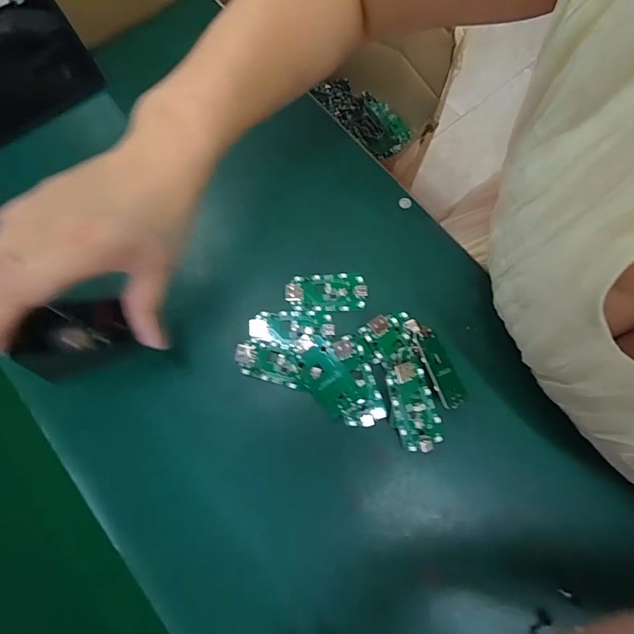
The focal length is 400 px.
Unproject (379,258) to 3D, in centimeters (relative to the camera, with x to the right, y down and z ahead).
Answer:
(5.3, -5.0, 33.8)

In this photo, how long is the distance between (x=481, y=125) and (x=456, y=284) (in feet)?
3.77

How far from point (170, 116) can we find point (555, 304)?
0.22m

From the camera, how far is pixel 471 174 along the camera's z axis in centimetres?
121.5

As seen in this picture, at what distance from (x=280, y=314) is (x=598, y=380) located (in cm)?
21.0

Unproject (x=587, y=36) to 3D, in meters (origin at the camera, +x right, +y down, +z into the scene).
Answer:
(0.111, -0.115, 0.163)

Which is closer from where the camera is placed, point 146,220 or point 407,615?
point 146,220

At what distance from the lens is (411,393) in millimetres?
293

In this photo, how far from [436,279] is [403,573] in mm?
235

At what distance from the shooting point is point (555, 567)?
11.46 inches

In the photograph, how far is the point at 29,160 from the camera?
0.37 meters

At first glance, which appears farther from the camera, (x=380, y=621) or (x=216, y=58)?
(x=380, y=621)

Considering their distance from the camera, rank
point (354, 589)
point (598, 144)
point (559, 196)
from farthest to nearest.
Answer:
point (354, 589) > point (559, 196) > point (598, 144)

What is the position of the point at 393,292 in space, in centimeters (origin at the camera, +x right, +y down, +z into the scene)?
(6.3, -2.0, 32.6)

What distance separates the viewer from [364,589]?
305 millimetres

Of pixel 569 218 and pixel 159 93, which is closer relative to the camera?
pixel 569 218

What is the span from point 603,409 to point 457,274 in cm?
15.7

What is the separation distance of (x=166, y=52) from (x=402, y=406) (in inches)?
16.67

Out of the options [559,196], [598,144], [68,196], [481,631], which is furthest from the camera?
[481,631]

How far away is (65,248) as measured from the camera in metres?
0.19

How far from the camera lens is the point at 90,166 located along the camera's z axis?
0.22 metres

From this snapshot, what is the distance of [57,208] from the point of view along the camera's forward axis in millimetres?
208

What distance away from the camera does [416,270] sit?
33.3cm
